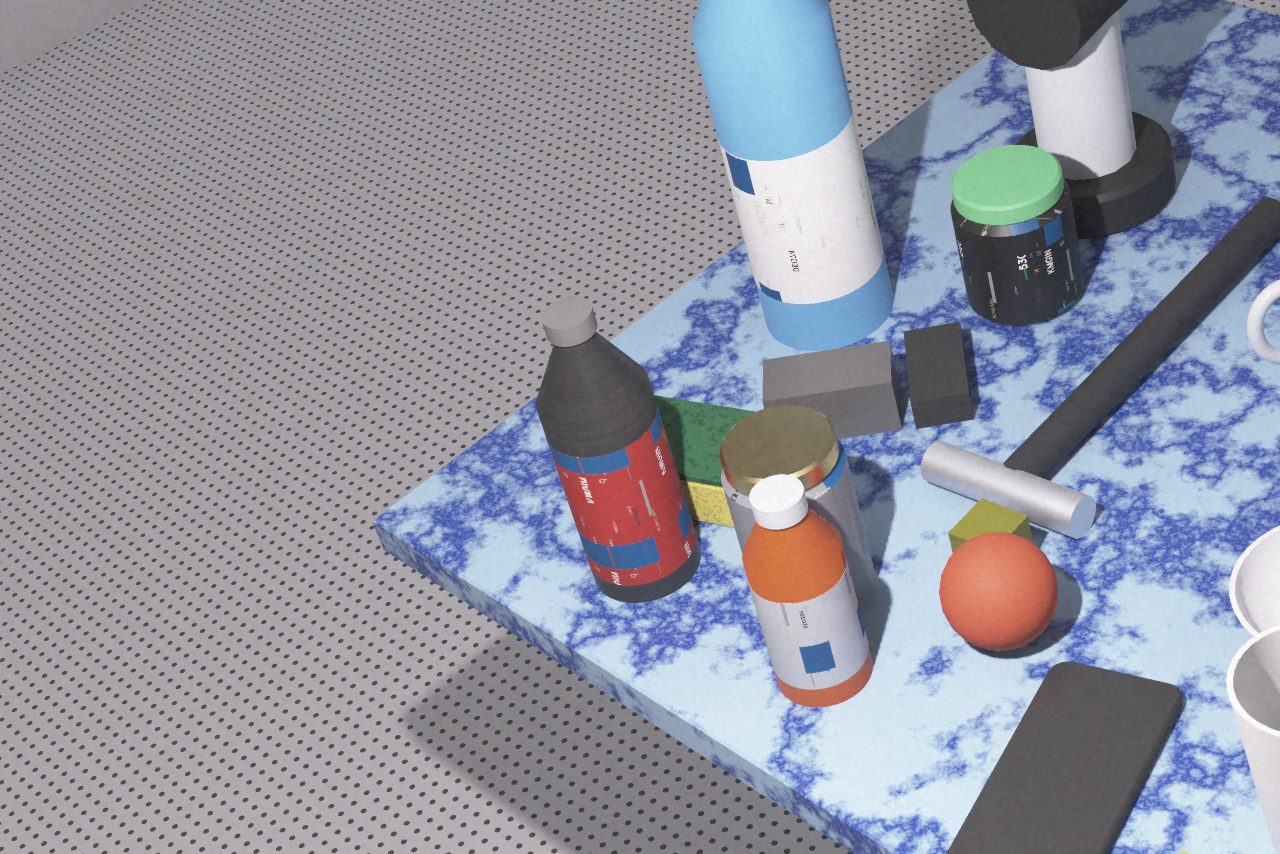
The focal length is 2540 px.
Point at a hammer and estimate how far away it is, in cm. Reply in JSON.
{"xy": [1099, 393], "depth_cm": 155.6}
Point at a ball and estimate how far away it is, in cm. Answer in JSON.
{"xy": [998, 591], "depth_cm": 139.9}
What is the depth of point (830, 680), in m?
1.428
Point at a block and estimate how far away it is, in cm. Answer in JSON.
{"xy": [938, 375], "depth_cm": 160.7}
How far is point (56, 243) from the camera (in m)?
3.429
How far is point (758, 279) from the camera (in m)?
1.683
